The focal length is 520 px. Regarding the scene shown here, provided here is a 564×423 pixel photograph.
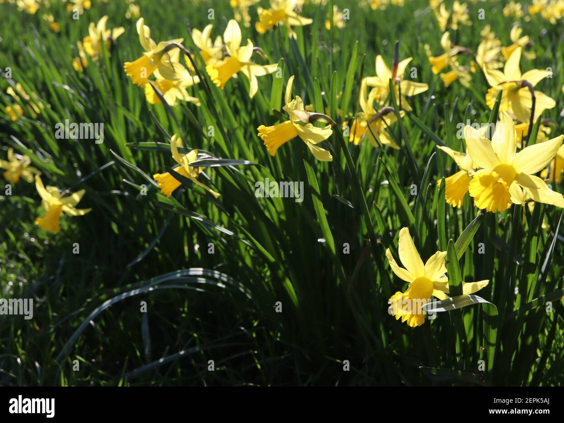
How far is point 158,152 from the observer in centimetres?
214

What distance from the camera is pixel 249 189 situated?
1.55 meters

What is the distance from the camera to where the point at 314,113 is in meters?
1.30

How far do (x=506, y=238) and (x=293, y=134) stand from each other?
669 mm

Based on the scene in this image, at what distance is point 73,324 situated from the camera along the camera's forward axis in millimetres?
1998

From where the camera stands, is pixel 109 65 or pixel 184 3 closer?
pixel 109 65

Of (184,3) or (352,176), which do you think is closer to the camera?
(352,176)

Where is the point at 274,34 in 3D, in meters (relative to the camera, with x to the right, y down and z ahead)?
(-0.04, -0.80, 2.34)

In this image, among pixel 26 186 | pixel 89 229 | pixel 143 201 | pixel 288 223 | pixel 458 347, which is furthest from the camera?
pixel 26 186

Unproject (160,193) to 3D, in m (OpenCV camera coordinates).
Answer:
(-0.39, -0.06, 1.64)

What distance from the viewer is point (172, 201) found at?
4.99 feet

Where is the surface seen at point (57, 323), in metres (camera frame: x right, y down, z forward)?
(-0.87, 0.43, 2.00)

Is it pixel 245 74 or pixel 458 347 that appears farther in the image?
pixel 245 74

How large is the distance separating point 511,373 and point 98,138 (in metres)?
1.76

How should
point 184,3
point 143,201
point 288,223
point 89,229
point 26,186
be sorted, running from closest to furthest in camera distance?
point 288,223 < point 143,201 < point 89,229 < point 26,186 < point 184,3

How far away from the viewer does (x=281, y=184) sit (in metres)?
1.57

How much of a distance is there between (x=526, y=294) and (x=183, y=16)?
4990 millimetres

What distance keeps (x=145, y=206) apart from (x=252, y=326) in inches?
26.5

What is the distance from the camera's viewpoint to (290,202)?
1575mm

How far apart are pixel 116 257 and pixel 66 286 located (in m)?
0.24

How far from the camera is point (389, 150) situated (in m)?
2.01

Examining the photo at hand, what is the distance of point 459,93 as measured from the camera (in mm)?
2978

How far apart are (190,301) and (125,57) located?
162 centimetres
